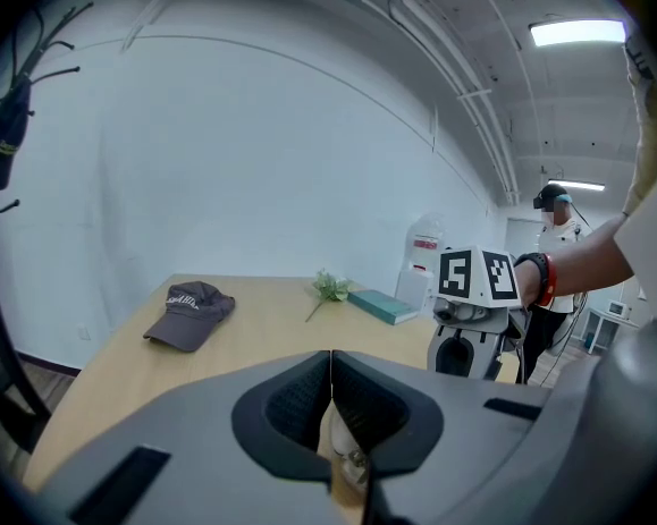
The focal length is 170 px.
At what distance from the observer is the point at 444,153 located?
1.75 m

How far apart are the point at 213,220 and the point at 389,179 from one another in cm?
135.8

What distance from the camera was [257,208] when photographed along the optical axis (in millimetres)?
916

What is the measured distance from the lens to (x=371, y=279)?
1450 millimetres

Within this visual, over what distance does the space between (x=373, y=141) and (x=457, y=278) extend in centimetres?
148.1

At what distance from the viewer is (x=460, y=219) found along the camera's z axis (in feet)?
7.10

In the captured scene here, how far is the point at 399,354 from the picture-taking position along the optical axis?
0.40m

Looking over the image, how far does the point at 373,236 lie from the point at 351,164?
1.918ft

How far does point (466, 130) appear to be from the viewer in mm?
2003

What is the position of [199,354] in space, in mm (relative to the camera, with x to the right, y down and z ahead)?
(-269, 188, 280)

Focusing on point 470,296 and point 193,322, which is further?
point 193,322

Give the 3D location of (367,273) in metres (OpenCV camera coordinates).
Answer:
(0.323, 0.095, 1.409)

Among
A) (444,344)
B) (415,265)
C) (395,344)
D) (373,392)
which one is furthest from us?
(415,265)

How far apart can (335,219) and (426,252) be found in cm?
92.4

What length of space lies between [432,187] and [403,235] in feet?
2.55

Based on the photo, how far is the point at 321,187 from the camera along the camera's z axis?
108.4 cm

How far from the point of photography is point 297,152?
96.5 cm

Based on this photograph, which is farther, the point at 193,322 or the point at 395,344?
the point at 395,344

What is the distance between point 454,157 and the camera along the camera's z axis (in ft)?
6.17

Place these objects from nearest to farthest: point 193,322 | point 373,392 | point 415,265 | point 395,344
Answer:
point 373,392 < point 193,322 < point 395,344 < point 415,265

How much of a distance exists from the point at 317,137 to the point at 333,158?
0.17m

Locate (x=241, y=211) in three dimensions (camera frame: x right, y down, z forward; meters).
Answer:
(-0.483, -0.284, 0.877)

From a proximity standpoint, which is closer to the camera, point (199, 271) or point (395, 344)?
point (395, 344)
